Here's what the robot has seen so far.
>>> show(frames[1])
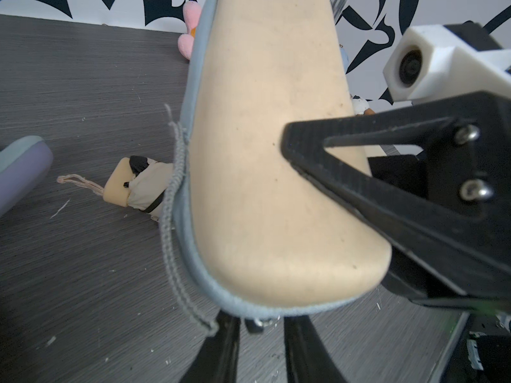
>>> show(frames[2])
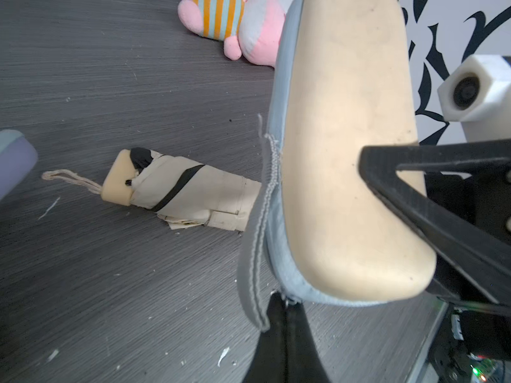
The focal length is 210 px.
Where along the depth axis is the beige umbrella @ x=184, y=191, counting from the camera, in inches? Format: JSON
{"value_in": 8.8}
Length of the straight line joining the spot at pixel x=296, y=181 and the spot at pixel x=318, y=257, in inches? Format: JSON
{"value_in": 1.1}
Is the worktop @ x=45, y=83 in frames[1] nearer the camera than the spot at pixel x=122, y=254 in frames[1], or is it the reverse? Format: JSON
{"value": "spot at pixel x=122, y=254 in frames[1]"}
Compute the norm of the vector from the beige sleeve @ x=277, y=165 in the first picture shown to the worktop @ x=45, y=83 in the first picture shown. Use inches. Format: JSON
{"value_in": 15.6}
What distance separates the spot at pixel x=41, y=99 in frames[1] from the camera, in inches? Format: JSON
{"value_in": 11.2}
